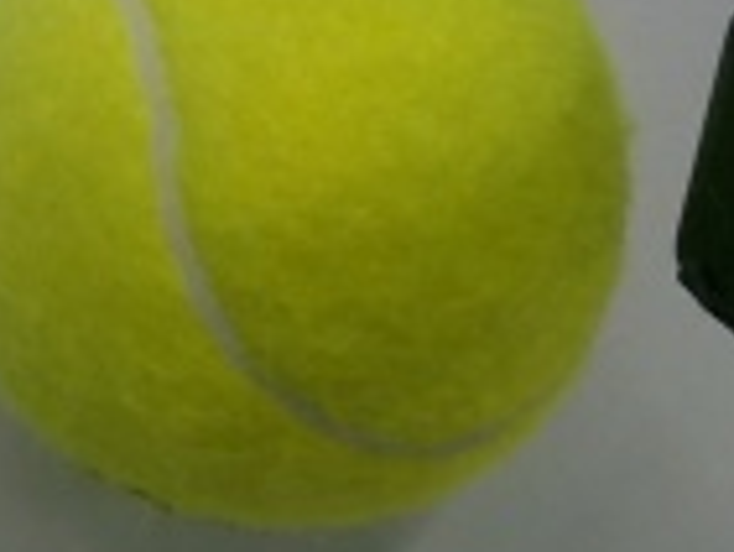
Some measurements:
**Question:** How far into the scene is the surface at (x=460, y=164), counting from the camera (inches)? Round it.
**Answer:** 3

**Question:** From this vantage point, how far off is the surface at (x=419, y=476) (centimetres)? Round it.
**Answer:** 10

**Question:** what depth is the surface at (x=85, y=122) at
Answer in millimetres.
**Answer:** 84

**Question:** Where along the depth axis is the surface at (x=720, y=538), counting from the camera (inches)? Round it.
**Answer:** 6

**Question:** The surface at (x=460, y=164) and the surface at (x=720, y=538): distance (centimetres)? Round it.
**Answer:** 9

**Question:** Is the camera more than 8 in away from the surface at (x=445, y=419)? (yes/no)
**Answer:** no

